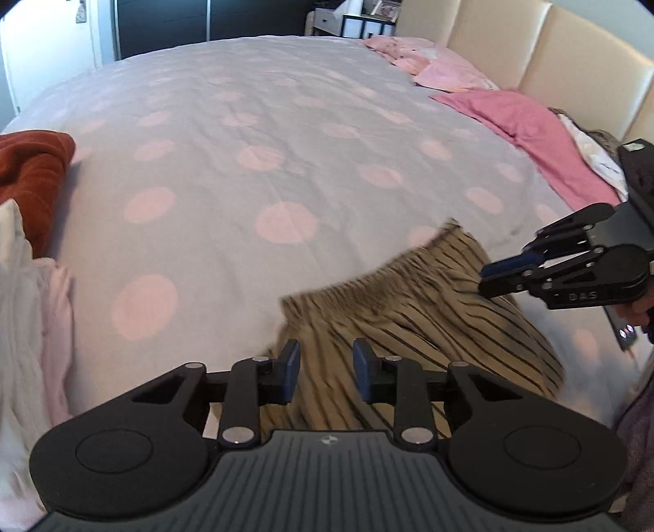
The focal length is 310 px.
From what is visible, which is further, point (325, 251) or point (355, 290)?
point (325, 251)

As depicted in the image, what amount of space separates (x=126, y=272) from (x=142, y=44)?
2.28 meters

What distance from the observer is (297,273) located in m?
0.31

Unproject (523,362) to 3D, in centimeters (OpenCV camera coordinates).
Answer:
(17.1, 7.8, 22.4)

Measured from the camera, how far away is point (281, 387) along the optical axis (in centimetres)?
9.3

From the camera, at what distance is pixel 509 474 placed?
43 millimetres

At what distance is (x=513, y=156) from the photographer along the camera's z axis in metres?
0.62

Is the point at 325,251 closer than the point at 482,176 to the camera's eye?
Yes

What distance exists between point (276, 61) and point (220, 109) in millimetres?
452

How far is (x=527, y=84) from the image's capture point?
32.94 inches

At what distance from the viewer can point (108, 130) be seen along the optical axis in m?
0.46

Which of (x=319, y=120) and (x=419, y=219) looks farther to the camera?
(x=319, y=120)

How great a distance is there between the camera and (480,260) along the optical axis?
0.31 m

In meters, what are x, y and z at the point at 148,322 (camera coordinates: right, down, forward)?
(-0.169, 0.045, 0.247)

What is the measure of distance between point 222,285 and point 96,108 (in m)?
0.72

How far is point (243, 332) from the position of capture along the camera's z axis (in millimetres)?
262

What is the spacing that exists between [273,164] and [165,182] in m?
0.16

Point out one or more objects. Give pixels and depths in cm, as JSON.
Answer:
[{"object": "bedspread", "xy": [254, 135], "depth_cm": 47.6}]
